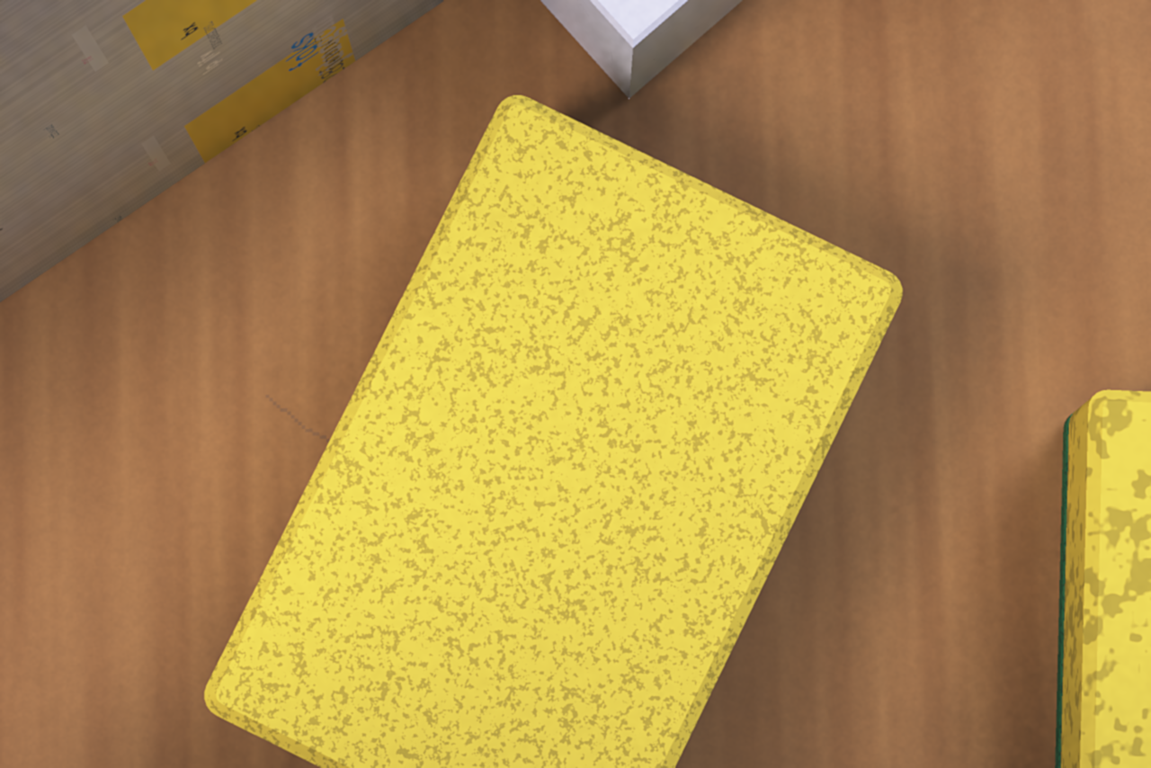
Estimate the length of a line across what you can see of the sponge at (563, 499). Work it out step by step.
Actual size ~ 7.1 cm
Endpoints: (351, 396), (758, 594)
Size in pixels = sqrt((758 - 351)**2 + (594 - 396)**2) = 453 px
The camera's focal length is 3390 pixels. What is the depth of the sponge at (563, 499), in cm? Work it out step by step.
Depth = focal length * actual size / size in pixels = 3390 * 7.1 / 453 = 53.1 cm
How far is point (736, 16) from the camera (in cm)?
57.9
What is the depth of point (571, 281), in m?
0.533
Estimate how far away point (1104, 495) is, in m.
0.537
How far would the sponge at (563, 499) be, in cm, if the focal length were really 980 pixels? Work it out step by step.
Depth = focal length * actual size / size in pixels = 980 * 7.1 / 453 = 15.4 cm
